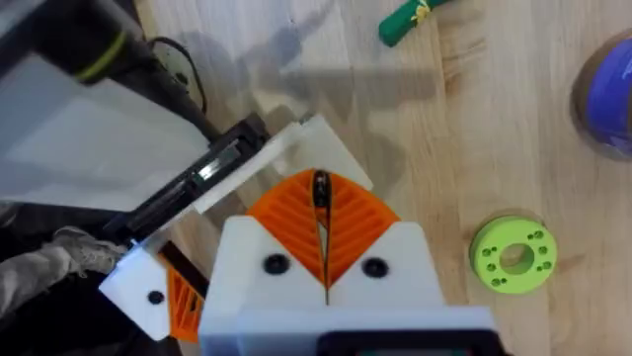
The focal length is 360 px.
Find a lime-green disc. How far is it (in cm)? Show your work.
Pixel: (510, 232)
Opposite edges: (470, 254), (556, 254)
Size in pixels = 556 - 470 = 86 px
Real size: about 9.1 cm
Depth = focal length * real size / size in pixels = 360 * 9.1 / 86 = 38.1 cm
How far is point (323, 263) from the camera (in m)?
0.149
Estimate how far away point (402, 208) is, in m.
0.401
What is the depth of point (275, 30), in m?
0.357
